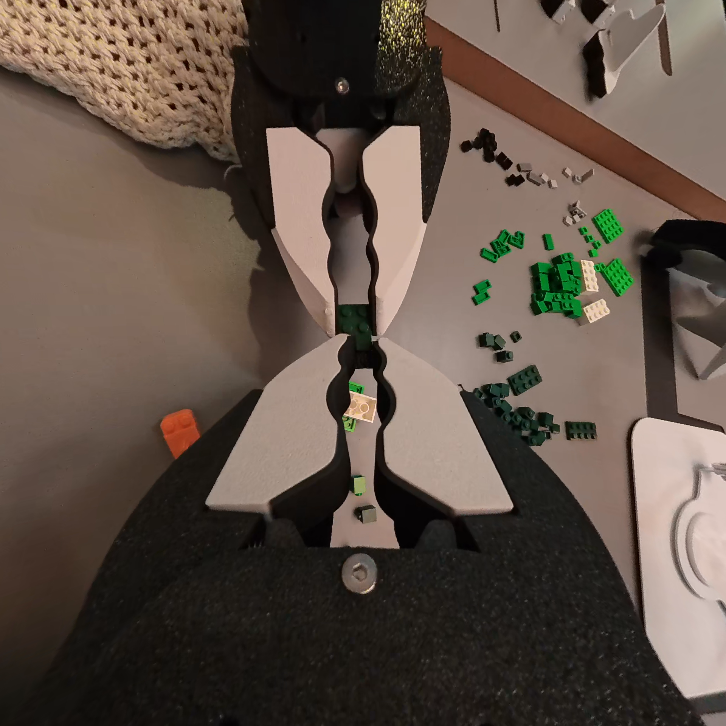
Query: Say the depth of the plate at (353, 316).
[1] 32 centimeters
[2] 7 centimeters
[3] 15 centimeters
Result: 3
Query: how far away is the white brick at (360, 406) from the camera in this shot
[1] 20 centimeters
[2] 42 centimeters
Result: 1
Query: Give the depth of the small dark green brick at (363, 342) relative to the camera.
[1] 117 centimeters
[2] 29 centimeters
[3] 15 centimeters
[4] 58 centimeters
Result: 3
Query: Is point (10, 470) more remote from the camera than point (249, 82)?
[1] Yes
[2] No
Result: 1
Query: Camera distance of point (334, 454)?
[1] 7 centimeters
[2] 5 centimeters
Result: 1
Query: How far is point (512, 237) from me, looking through this camera?
[1] 28 centimeters
[2] 16 centimeters
Result: 1
